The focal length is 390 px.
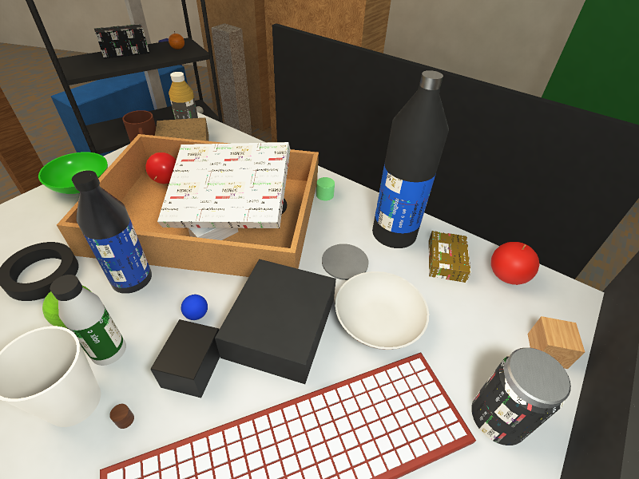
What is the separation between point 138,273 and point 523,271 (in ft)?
2.066

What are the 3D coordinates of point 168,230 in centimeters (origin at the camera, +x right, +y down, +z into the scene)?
(-29.0, -1.8, 74.7)

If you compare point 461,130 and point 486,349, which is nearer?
point 486,349

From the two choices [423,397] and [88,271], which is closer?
[423,397]

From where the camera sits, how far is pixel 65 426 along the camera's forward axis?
489 millimetres

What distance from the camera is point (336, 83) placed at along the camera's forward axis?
3.855 feet

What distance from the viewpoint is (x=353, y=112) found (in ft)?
3.934

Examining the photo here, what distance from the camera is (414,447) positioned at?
1.557 ft

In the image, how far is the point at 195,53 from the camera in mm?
1633

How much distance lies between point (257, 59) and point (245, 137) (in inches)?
50.73

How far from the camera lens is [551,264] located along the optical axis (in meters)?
1.091

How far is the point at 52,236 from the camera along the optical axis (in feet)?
2.385

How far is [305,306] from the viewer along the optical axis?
56.7 centimetres

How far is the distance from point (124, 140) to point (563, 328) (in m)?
1.718

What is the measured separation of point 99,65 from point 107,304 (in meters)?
1.277

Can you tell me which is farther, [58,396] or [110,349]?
[110,349]

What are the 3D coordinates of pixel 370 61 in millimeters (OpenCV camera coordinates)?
(140, -492, 1070)
